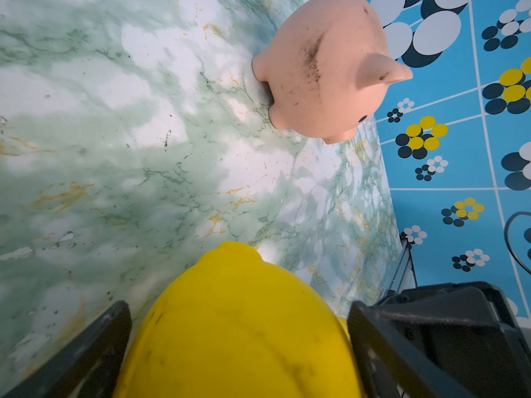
Question: Tell me the sideways offset of the pale pink piggy bank relative to the end effector. Reply in plain English.
Answer: Best guess: 7 cm right.

Question: vertical distance from gripper axis to the pale pink piggy bank (gripper frame)? Reply in plain English.
Answer: It's 9 cm up.

Question: How far ahead along the tool axis is the pale pink piggy bank from the TCP? Reply in plain English.
Answer: 13 cm along the approach axis.

